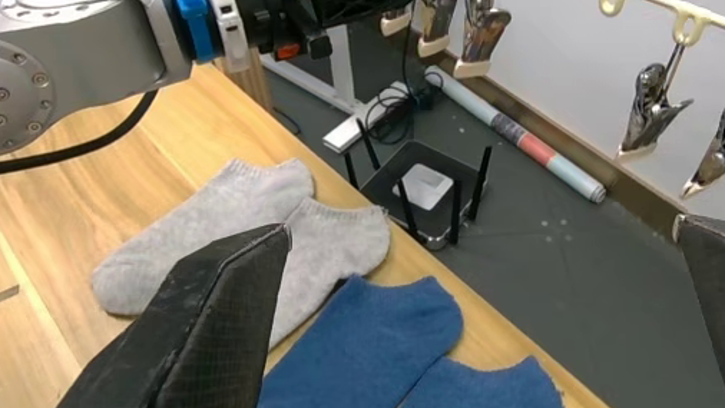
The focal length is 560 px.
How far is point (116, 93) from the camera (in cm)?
25.2
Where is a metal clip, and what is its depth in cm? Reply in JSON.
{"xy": [714, 166], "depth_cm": 25.7}
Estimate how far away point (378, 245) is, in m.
0.41
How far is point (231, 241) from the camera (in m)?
0.09
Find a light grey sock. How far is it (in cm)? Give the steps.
Position in the image: (245, 195)
Edges: (97, 294), (301, 162)
Size in the image = √((301 − 97)² + (294 − 162)²) = 243 px
Actual size ≈ 17.7 cm
Distance from the camera = focal length × actual size / size in the image = 560 × 17.7 / 243 = 40.8 cm
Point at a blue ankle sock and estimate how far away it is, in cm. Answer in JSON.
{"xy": [376, 337], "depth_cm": 37.1}
